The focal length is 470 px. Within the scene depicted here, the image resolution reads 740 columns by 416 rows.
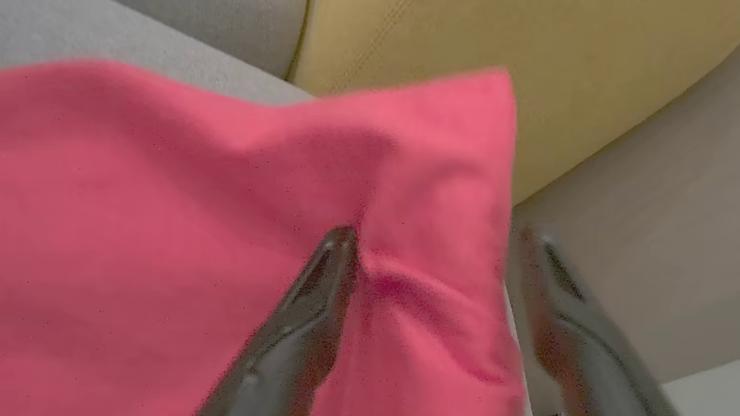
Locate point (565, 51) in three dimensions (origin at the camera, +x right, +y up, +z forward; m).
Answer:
(0.160, 0.129, 0.370)

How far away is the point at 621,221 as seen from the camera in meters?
0.457

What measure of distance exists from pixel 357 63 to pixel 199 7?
13.5 cm

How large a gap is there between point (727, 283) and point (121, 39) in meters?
0.467

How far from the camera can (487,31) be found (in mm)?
360

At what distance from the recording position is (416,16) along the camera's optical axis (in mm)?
372

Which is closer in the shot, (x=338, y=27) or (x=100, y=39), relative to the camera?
(x=100, y=39)

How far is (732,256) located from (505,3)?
0.276m

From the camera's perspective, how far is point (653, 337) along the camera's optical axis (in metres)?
0.402

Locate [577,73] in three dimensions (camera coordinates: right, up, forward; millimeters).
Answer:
(177, 116, 387)

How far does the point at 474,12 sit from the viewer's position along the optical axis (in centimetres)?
35.2

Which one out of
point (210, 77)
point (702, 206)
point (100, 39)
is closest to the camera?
point (100, 39)

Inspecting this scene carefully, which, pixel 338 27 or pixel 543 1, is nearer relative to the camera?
pixel 543 1

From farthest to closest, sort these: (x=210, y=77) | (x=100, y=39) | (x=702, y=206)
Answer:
(x=702, y=206) → (x=210, y=77) → (x=100, y=39)

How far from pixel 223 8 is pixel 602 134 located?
14.51 inches

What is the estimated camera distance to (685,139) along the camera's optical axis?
416 millimetres

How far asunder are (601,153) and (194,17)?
41.8 cm

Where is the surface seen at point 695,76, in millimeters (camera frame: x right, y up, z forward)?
(294, 120, 392)

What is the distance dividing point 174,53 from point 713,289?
1.456ft

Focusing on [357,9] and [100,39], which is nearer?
[100,39]

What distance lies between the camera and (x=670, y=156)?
1.398 feet

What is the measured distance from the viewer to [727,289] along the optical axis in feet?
1.151

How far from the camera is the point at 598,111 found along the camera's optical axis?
1.388 feet
